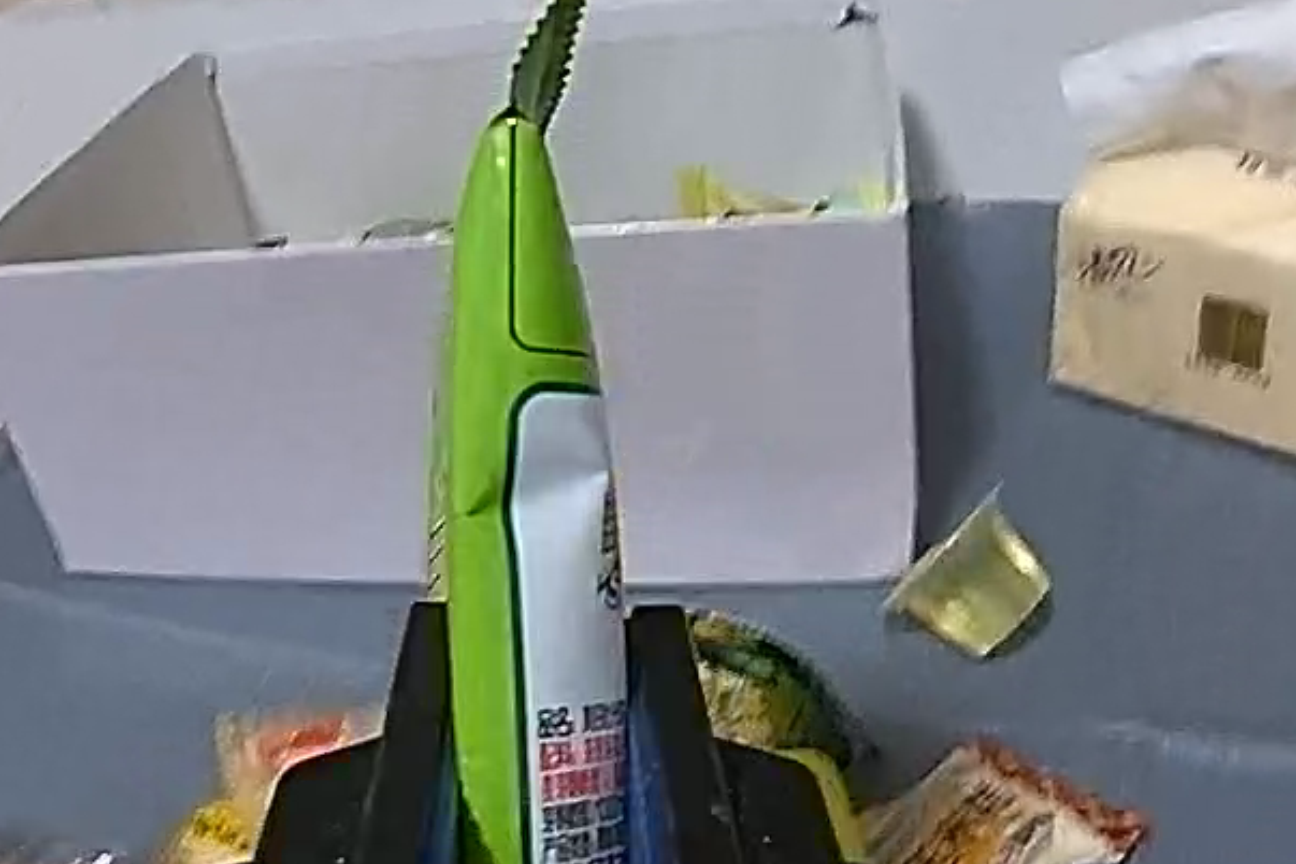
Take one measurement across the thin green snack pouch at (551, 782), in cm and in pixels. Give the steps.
True size ≈ 1.2 cm
Edges: (460, 786), (624, 779)
Size in pixels = √((624 − 460)² + (786 − 779)²) = 164 px
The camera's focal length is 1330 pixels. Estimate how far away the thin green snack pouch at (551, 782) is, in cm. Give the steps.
Distance = focal length × true size ÷ size in pixels = 1330 × 1.2 ÷ 164 = 9.7 cm
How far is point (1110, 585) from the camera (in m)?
0.354
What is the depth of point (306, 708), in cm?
36.7
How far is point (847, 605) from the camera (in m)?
0.370
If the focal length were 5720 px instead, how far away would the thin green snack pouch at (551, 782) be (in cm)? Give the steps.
Distance = focal length × true size ÷ size in pixels = 5720 × 1.2 ÷ 164 = 41.9 cm
